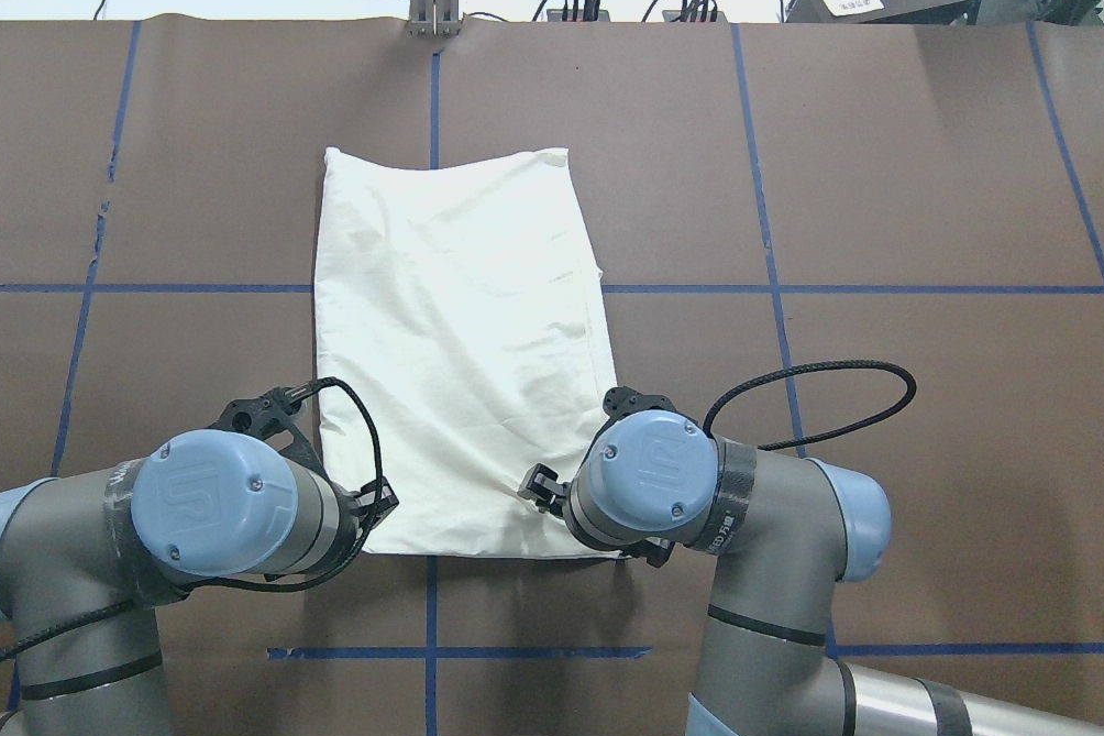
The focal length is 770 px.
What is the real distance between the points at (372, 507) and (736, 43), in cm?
81.6
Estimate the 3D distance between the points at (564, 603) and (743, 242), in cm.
48.4
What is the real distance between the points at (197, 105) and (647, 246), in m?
0.60
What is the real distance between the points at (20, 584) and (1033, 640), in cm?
89.9
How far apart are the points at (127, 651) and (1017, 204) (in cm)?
108.1
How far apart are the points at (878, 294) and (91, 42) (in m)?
1.05
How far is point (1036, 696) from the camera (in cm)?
75.3
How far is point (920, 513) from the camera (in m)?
0.81
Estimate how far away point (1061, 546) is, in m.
0.80
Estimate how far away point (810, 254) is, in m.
0.93
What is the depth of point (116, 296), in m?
0.89
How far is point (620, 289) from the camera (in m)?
0.90
